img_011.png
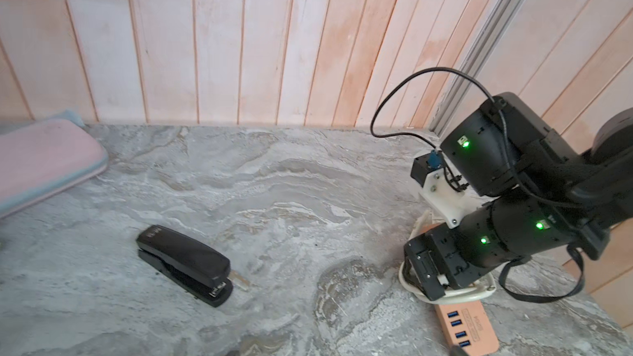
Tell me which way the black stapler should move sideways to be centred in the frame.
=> Right.
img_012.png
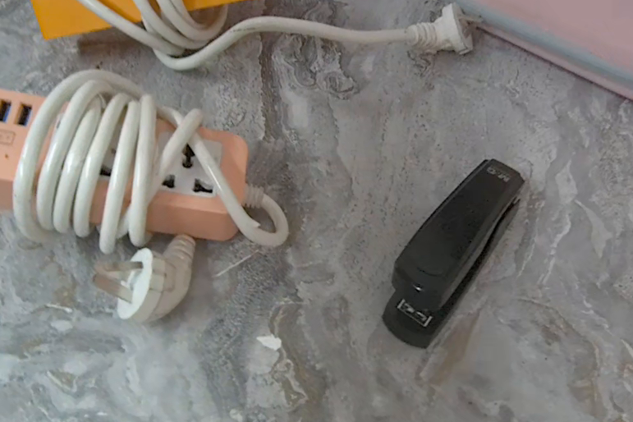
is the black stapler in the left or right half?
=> Right.
